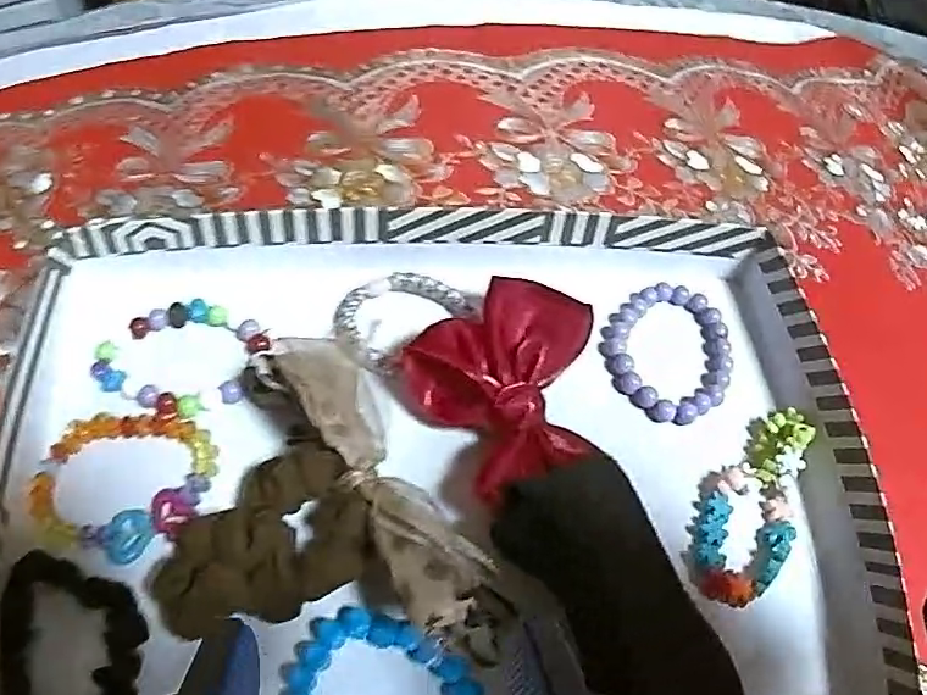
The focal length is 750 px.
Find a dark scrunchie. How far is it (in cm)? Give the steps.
Position in the image: (233, 563)
Opposite edges: (161, 611), (356, 492)
Size in the image = √((356 - 161)² + (611 - 492)²) = 228 px
True size ≈ 7.8 cm
Depth = focal length × true size / size in the image = 750 × 7.8 / 228 = 25.7 cm
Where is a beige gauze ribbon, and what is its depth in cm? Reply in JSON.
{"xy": [436, 570], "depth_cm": 22.8}
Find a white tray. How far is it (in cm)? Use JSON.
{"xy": [822, 651], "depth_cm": 24.9}
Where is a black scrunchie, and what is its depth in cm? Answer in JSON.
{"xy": [35, 570], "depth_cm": 25.4}
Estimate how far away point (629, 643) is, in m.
0.222
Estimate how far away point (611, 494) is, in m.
0.247
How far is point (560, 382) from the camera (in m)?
0.308
